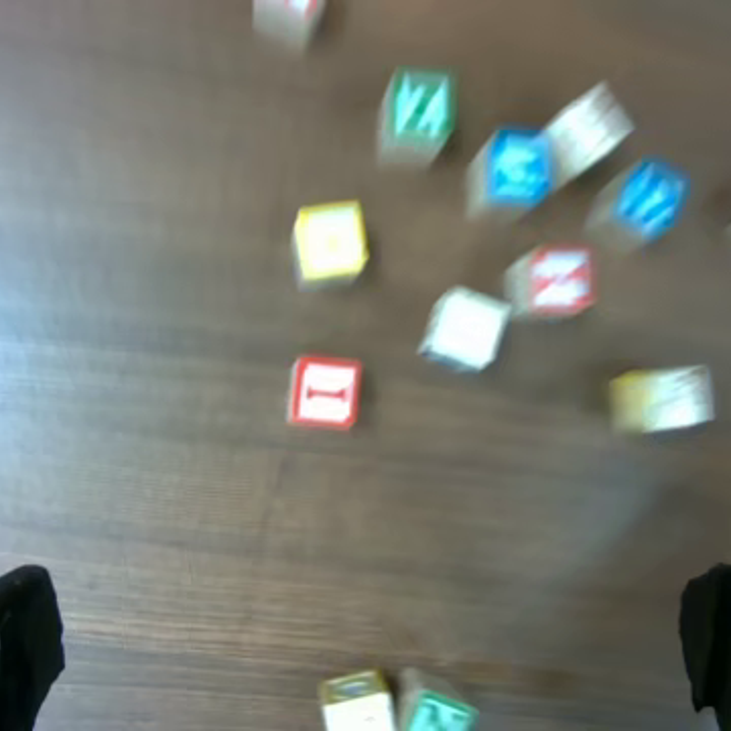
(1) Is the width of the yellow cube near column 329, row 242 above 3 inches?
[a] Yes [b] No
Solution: [b]
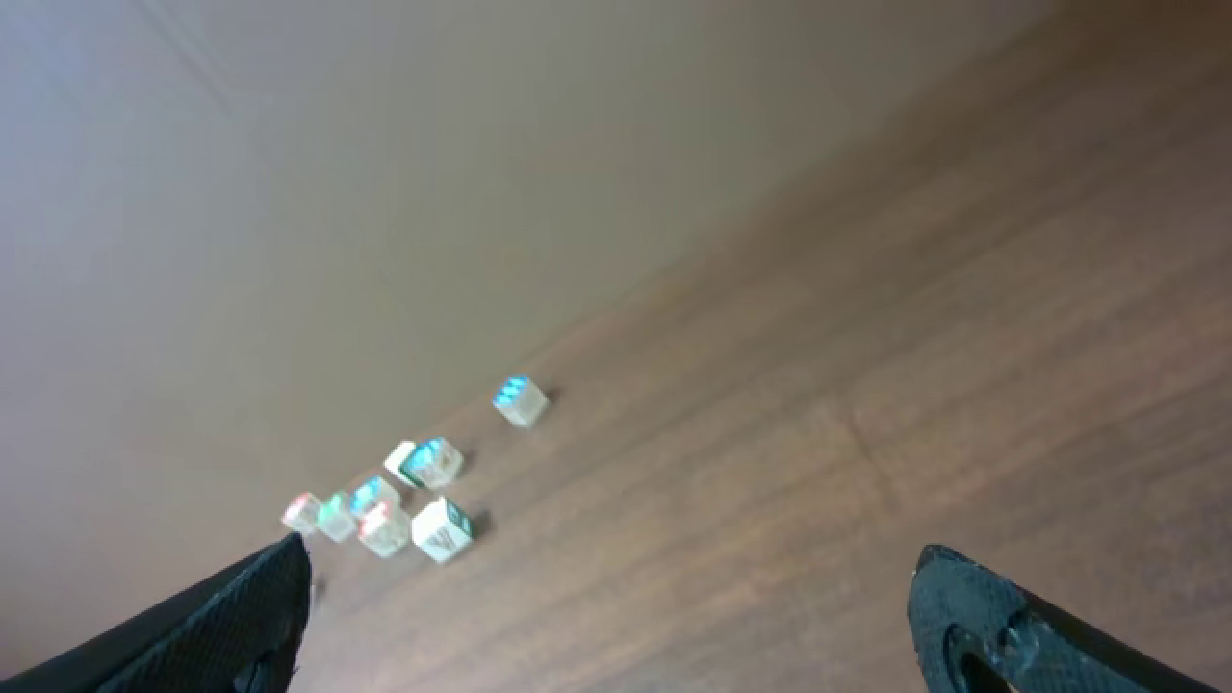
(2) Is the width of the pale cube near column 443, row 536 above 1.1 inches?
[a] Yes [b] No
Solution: [a]
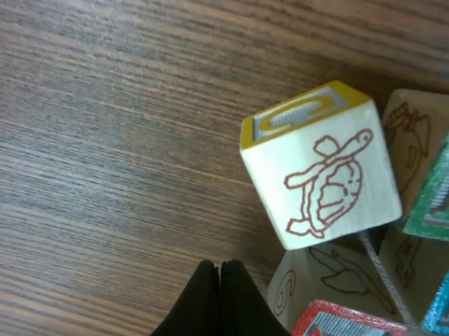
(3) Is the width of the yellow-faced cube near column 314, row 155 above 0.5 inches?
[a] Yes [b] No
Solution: [a]
